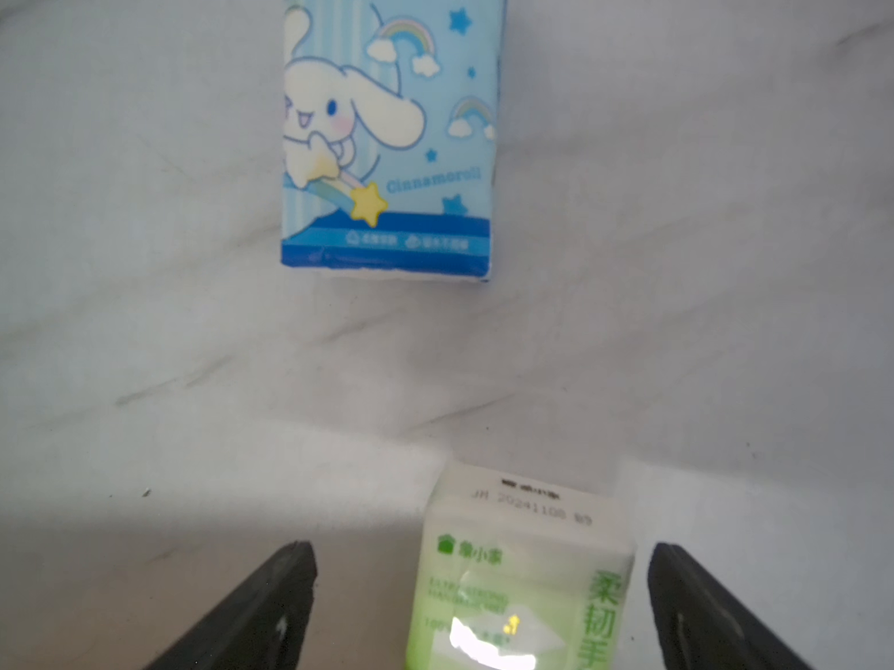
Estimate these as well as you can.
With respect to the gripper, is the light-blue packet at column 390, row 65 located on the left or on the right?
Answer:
left
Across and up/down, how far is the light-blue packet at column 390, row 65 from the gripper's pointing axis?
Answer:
left by 21 millimeters / up by 101 millimeters
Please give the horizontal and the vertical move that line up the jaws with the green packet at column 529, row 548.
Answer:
right by 11 millimeters / up by 3 millimeters
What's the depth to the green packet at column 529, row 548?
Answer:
96 millimeters
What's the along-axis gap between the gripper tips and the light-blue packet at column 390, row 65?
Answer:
40 millimeters
